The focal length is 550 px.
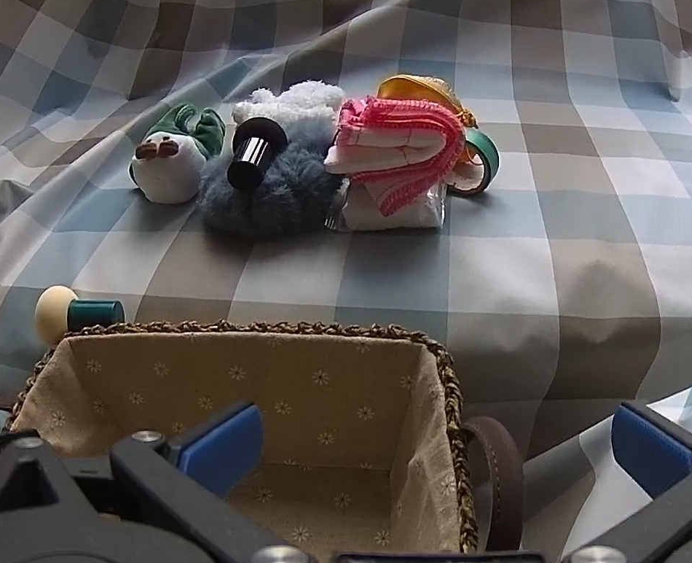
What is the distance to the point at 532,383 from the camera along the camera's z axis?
0.28 m

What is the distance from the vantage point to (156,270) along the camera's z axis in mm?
341

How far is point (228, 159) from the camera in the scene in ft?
1.19

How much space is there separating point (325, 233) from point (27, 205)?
0.26m

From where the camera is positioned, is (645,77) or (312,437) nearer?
(312,437)

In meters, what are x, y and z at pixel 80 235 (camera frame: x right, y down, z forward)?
(-0.206, -0.034, 0.383)

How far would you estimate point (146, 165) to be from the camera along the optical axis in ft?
1.20

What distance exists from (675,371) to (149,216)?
0.37 m

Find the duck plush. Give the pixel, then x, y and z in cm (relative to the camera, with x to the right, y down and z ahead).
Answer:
(170, 163), at (-12.7, -8.2, 36.7)

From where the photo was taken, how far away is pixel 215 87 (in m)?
0.56

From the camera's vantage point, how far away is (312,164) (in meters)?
0.34

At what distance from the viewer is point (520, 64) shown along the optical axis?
21.42 inches

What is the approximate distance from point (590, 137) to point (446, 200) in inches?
6.92

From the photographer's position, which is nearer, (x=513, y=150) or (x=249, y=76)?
(x=513, y=150)

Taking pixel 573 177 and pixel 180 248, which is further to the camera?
pixel 573 177

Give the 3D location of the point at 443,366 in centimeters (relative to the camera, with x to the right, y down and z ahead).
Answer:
(4.5, 4.0, 25.1)

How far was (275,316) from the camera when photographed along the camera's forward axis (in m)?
0.30

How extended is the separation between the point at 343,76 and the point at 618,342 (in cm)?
41.5
